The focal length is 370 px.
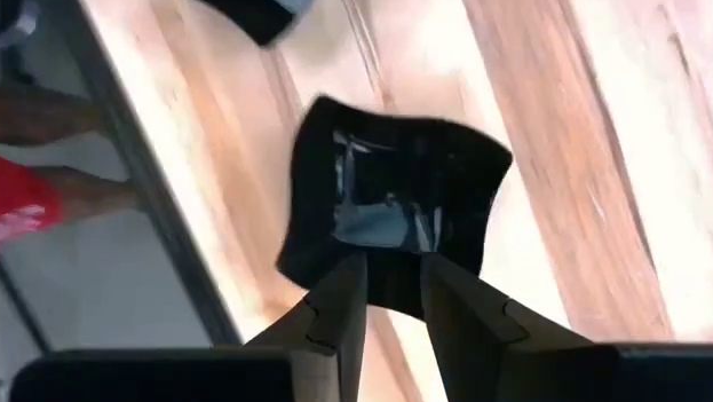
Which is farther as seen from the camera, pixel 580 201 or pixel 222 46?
pixel 222 46

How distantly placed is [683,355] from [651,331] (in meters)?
0.188

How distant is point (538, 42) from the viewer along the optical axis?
16.3cm

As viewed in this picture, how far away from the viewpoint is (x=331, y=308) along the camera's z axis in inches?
2.78

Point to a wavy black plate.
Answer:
[390, 202]

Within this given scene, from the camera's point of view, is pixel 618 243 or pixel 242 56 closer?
pixel 618 243

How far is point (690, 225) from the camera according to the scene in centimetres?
16.5

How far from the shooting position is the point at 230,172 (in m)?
0.207

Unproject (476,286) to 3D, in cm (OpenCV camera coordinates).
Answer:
(2.6, 1.9, 8.0)

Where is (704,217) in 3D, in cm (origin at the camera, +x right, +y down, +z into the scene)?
(15.6, 0.7, 16.3)

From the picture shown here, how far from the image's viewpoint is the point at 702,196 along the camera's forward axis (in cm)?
16.1

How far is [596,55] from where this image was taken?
159 mm

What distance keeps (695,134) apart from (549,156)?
0.193ft

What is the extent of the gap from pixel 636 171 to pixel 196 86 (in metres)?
0.222

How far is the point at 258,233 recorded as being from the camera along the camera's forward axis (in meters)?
0.210

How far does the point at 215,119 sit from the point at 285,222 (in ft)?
0.222

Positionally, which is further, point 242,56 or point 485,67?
point 242,56

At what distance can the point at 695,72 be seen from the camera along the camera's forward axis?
15.3cm
